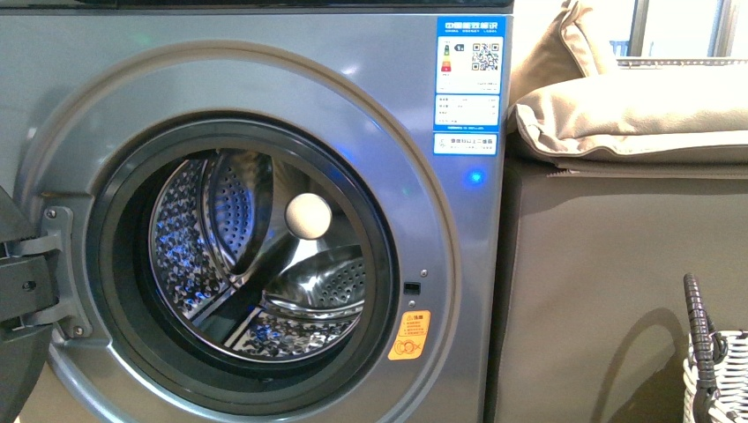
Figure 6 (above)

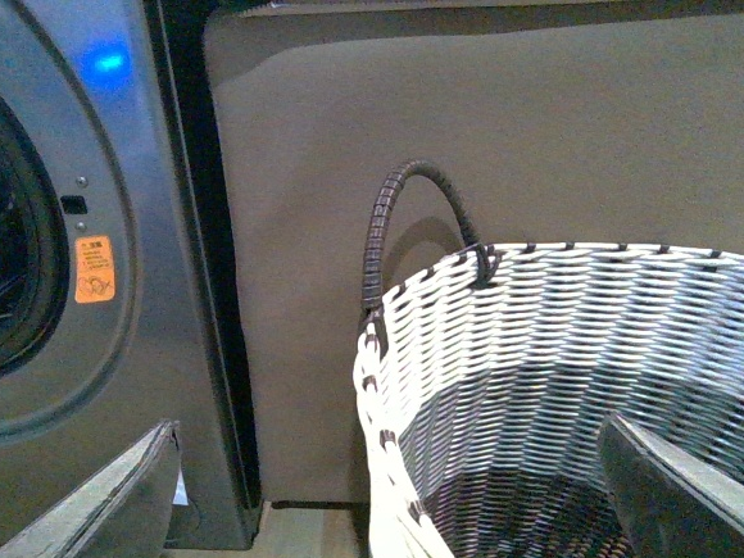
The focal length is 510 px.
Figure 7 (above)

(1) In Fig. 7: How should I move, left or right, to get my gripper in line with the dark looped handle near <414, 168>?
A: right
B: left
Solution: A
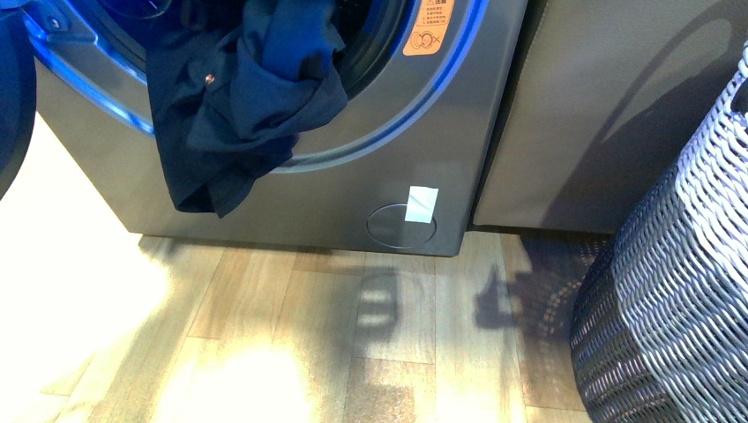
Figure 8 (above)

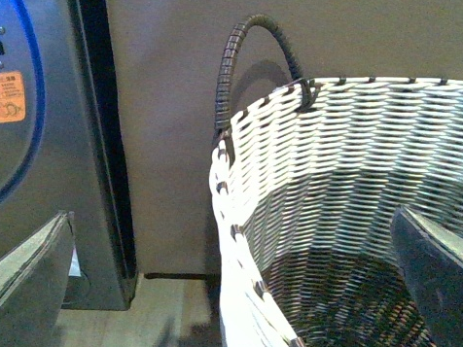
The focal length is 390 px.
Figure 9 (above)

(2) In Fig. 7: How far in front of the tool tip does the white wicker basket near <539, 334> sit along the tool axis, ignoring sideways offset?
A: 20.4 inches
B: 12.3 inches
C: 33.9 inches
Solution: B
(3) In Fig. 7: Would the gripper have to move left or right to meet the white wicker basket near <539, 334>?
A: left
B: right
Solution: B
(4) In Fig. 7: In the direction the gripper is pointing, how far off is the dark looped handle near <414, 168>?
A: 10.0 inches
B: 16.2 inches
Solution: A
